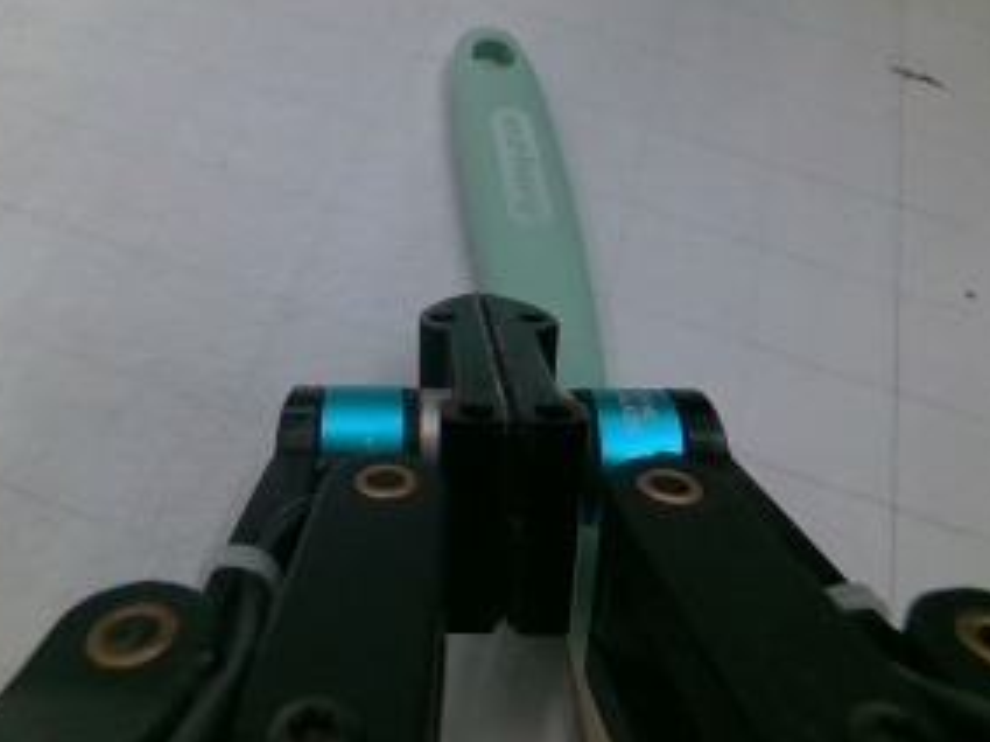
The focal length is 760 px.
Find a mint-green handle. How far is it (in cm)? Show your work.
Position in the image: (515, 180)
Opposite edges: (466, 221), (573, 201)
Size in the image = sqrt((573 - 466)^2 + (221 - 201)^2) = 109 px
Real size ≈ 1.8 cm
Depth = focal length * real size / size in the image = 760 * 1.8 / 109 = 12.6 cm
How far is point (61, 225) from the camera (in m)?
0.121
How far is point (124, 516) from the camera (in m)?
0.101
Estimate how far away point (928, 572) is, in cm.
10.8
